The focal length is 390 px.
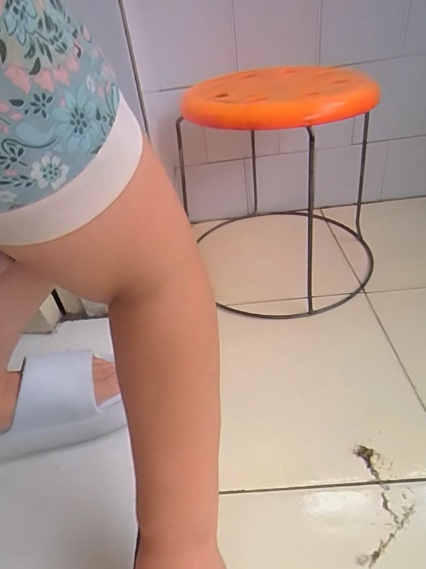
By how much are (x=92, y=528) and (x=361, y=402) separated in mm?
333

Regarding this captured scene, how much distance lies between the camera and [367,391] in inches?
19.14

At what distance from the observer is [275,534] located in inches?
14.86

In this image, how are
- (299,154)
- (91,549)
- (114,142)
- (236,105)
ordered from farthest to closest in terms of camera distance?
(299,154) → (236,105) → (91,549) → (114,142)

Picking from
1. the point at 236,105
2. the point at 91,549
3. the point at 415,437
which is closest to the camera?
the point at 91,549

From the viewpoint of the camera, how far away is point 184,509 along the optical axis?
27.1 centimetres

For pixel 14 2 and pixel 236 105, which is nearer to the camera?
pixel 14 2

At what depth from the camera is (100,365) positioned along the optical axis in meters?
0.51

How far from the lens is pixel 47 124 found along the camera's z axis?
16.1 centimetres

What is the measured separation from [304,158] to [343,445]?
53.5cm

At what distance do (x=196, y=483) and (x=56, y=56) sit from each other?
0.866 ft

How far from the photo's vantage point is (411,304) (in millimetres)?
642

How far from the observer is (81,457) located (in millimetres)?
446

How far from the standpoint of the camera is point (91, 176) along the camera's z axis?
184mm

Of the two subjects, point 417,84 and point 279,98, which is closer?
point 279,98

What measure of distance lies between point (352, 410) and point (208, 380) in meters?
0.29

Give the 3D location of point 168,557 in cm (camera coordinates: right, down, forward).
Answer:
(-3.1, 19.0, 26.9)

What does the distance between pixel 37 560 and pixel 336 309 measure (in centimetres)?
49.2

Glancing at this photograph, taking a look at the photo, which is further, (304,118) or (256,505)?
(304,118)

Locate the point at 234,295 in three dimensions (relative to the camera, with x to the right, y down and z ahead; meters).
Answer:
(0.037, 0.019, 0.660)

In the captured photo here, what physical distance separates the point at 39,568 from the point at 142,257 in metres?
0.35

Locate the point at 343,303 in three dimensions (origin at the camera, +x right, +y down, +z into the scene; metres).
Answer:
(0.209, 0.030, 0.618)

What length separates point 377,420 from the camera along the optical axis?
0.46 m
